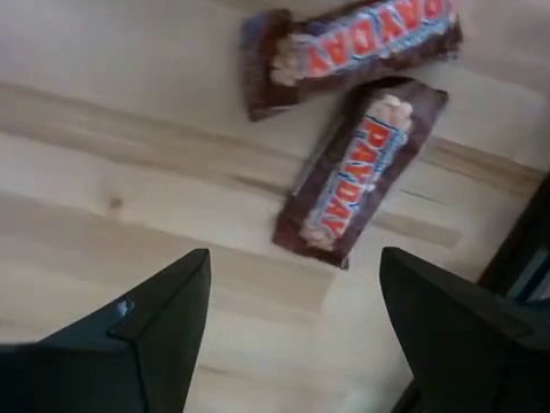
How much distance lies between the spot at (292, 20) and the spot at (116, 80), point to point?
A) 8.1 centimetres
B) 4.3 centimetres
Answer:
A) 8.1 centimetres
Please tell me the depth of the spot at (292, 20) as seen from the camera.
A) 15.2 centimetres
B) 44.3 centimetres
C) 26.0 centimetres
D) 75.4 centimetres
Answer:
A) 15.2 centimetres
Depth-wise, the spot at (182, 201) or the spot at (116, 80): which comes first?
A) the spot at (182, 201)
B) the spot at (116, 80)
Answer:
B) the spot at (116, 80)
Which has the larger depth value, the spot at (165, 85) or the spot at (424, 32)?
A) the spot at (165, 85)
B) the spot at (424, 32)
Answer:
A) the spot at (165, 85)
